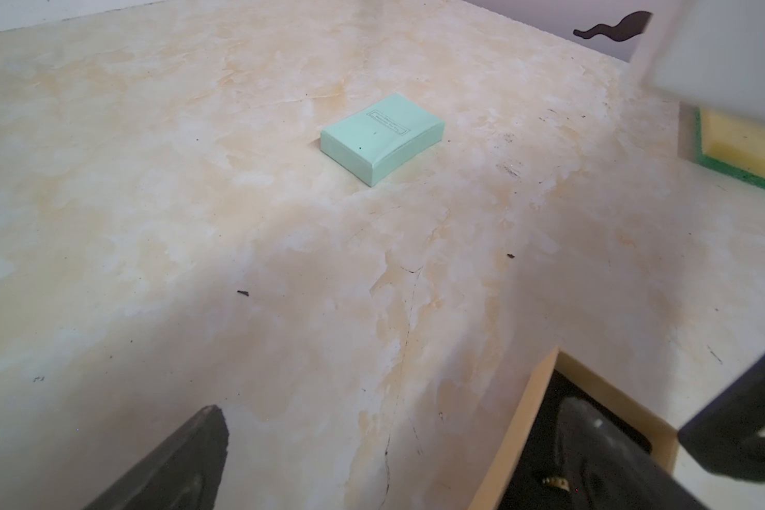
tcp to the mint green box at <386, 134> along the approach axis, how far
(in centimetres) 18.2 centimetres
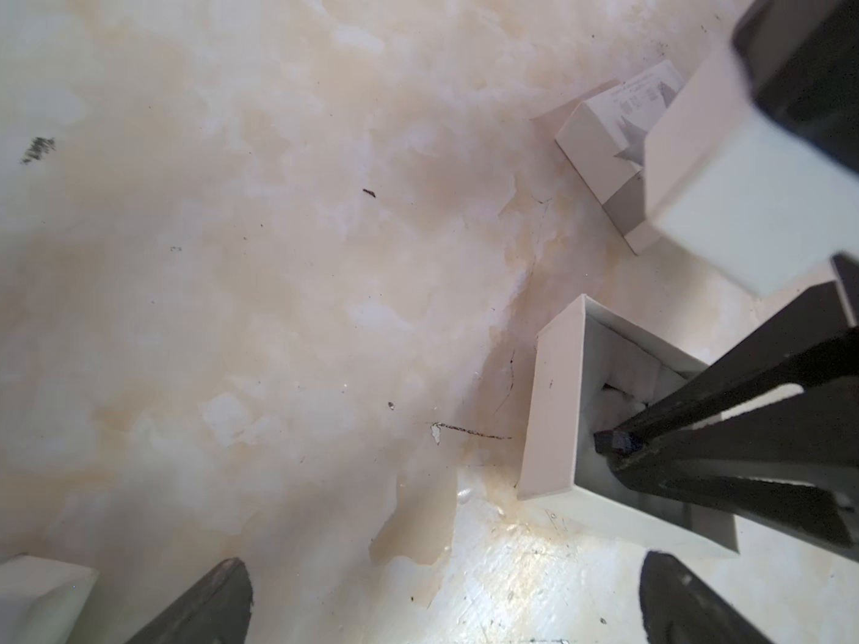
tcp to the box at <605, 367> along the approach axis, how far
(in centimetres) 8.4 centimetres
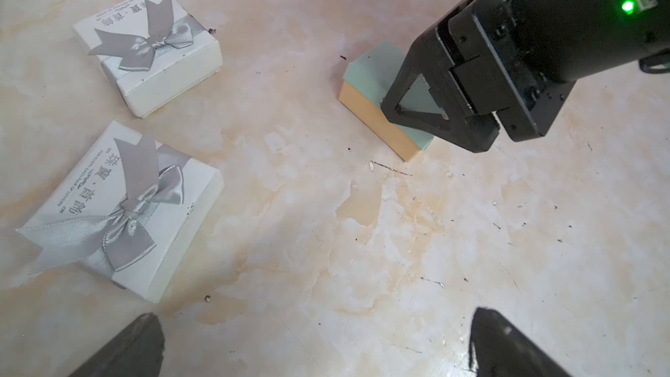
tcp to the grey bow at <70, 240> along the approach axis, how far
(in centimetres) 6.2 centimetres
